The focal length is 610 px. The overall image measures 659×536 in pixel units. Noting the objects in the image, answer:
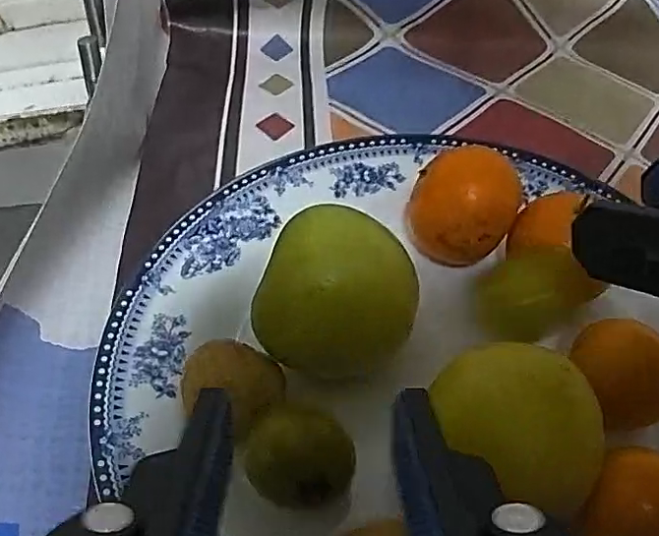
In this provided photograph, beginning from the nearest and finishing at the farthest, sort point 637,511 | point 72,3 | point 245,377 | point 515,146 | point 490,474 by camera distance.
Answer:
point 490,474
point 637,511
point 245,377
point 515,146
point 72,3

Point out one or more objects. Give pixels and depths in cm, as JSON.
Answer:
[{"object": "blue-and-white plate", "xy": [162, 332], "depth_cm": 18.4}, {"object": "small green fruit", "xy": [300, 455], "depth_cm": 14.2}]

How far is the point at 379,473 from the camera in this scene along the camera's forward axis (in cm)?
16.3

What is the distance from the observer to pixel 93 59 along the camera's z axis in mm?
220

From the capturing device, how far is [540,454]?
125 millimetres

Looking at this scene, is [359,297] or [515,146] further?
[515,146]

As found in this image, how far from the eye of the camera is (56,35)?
0.31 m

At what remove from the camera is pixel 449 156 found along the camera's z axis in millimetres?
201

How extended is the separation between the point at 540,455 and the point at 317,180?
0.471 ft

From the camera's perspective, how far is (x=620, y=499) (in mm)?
132

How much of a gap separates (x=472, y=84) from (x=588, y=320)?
162 mm

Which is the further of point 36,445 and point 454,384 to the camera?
point 36,445

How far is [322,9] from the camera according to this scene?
1.037 ft

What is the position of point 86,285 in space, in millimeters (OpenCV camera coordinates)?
(-88, 7, 207)

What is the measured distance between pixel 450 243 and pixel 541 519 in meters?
0.13

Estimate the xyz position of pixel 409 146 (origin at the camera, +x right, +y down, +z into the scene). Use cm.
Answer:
(3.4, -5.1, 24.8)

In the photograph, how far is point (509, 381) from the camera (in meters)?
0.13

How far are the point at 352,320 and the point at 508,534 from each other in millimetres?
87
